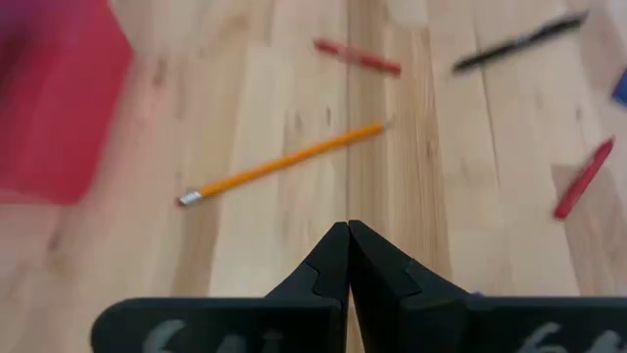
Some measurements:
To line up with the gripper, the orange pencil @ column 214, row 189 must be moved to the right in this image.
Direction to move the gripper sideways, away from the black pen @ column 569, row 23: left.
Vertical direction in the photo, the black pen @ column 569, row 23 to the orange pencil @ column 214, row 189: down.
